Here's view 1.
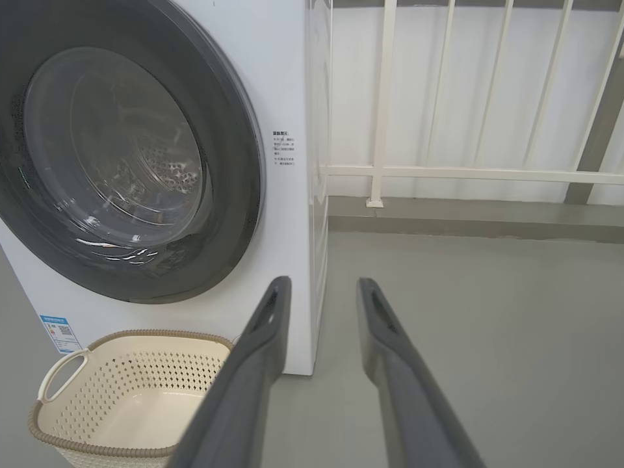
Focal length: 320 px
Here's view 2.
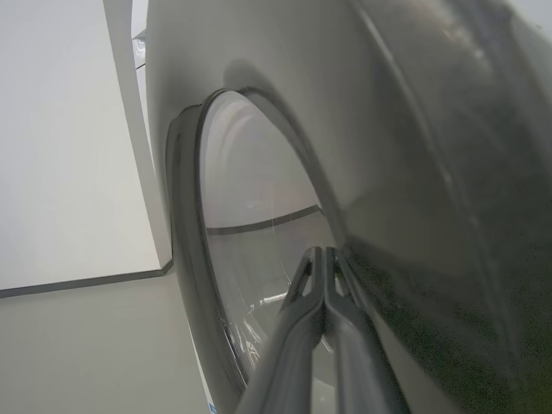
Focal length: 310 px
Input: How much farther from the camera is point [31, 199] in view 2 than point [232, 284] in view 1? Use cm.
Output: 73.5 centimeters
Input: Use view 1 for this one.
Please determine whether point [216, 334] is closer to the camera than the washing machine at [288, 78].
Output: no
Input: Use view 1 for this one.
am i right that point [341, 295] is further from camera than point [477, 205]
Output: no
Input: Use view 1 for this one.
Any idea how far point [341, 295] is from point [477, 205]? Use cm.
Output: 77.1 centimeters
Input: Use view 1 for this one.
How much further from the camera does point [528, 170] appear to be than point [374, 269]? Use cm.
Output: 19.9 centimeters
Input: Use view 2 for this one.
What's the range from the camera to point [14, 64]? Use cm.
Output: 111.8 centimeters
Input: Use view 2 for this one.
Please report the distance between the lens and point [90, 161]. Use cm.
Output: 123.6 centimeters
